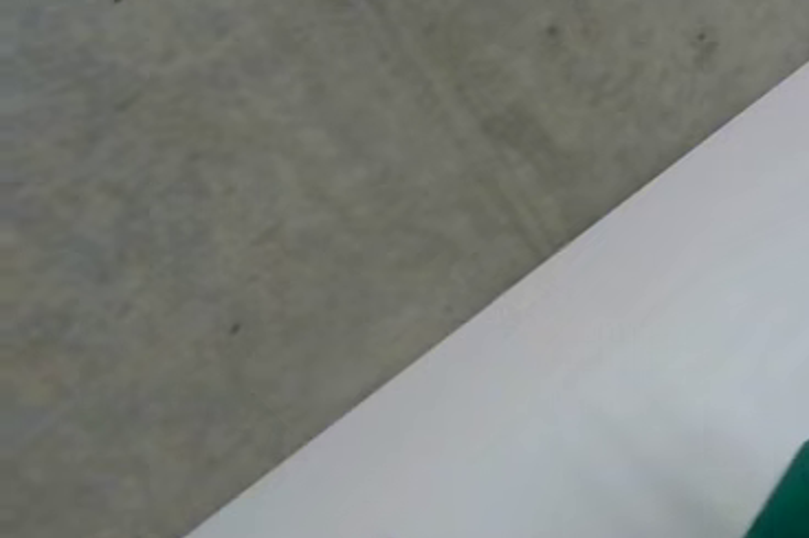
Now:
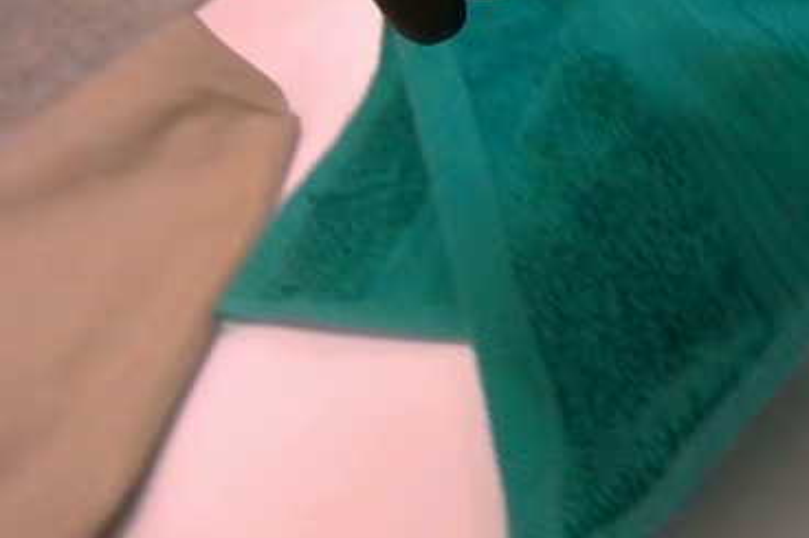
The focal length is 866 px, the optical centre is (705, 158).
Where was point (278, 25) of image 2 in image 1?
[435, 459]
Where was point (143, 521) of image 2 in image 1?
out of view
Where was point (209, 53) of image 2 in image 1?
out of view
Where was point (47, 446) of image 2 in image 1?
out of view
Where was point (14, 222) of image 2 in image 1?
out of view
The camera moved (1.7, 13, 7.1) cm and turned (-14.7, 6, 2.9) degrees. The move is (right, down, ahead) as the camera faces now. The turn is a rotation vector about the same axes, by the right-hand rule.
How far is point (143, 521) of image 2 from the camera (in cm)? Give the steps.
Same point in image 1: out of view, so can't triangulate
Depth by eye ~ 23.3 cm
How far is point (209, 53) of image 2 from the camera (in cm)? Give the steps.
Same point in image 1: out of view, so can't triangulate
Depth by eye ~ 31.9 cm
